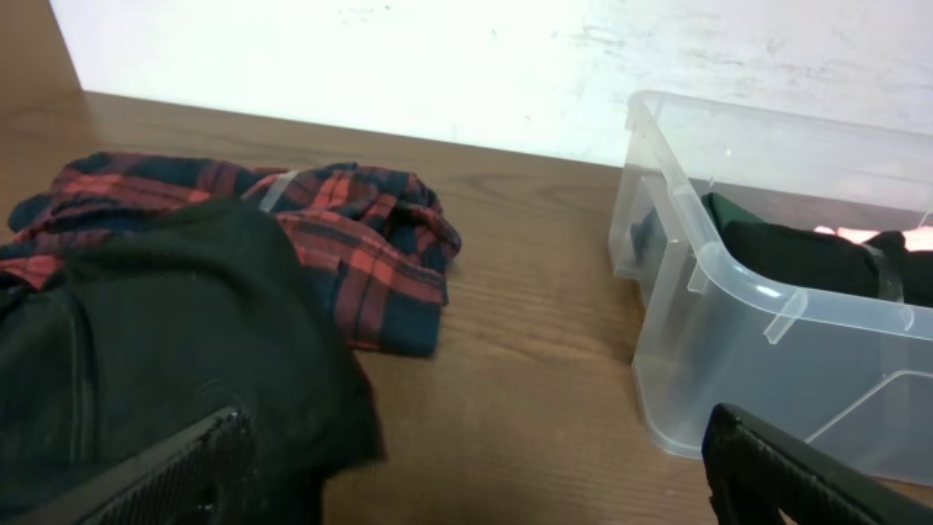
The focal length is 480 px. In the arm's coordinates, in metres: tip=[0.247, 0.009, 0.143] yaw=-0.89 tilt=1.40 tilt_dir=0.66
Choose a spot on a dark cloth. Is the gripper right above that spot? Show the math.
Dark cloth: at (357, 213)
Spot straight below the gripper: below the picture
Offset right in the picture ~ -0.068 m
Offset up in the picture ~ 0.232 m
Picture right, in the arm's axes = (cos(yaw), sin(yaw)) = (cos(-0.89), sin(-0.89)) = (0.629, -0.777)
Picture up, in the arm's axes = (-sin(yaw), cos(yaw)) = (0.777, 0.629)
Move = offset right * picture right + offset up * picture up = -0.068 * (0.629, -0.777) + 0.232 * (0.777, 0.629) = (0.137, 0.199) m
Target = tip + move = (0.247, 0.009) + (0.137, 0.199) = (0.384, 0.208) m
Length of the move = sqrt(0.137**2 + 0.199**2) = 0.242 m
Lined up (within 0.02 m)? 0.242 >= 0.02, so no
